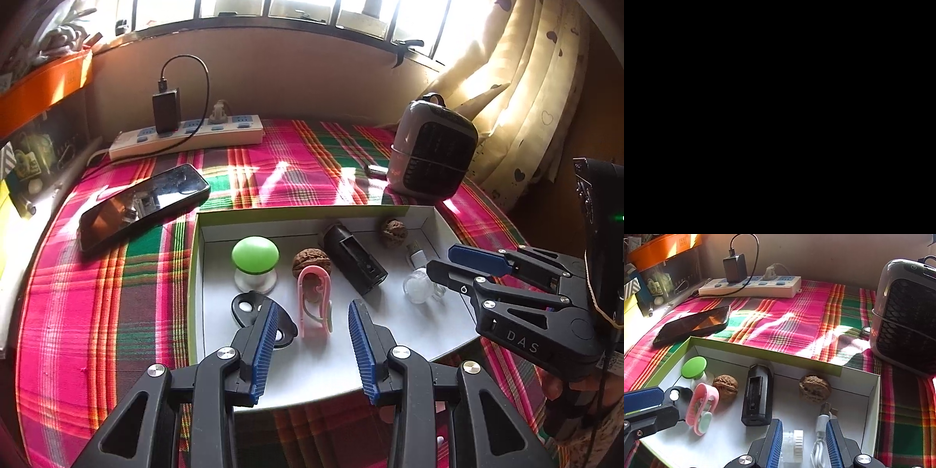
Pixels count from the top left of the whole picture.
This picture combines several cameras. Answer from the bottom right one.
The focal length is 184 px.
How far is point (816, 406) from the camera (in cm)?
18.3
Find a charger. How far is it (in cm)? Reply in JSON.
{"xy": [736, 268], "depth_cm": 34.4}
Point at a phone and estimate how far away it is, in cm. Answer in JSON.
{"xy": [693, 325], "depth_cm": 28.0}
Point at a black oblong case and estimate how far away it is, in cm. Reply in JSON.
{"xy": [757, 397], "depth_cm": 16.7}
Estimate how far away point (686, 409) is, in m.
0.166
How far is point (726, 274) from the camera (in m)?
0.356
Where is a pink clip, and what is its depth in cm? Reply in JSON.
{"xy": [701, 408], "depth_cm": 15.5}
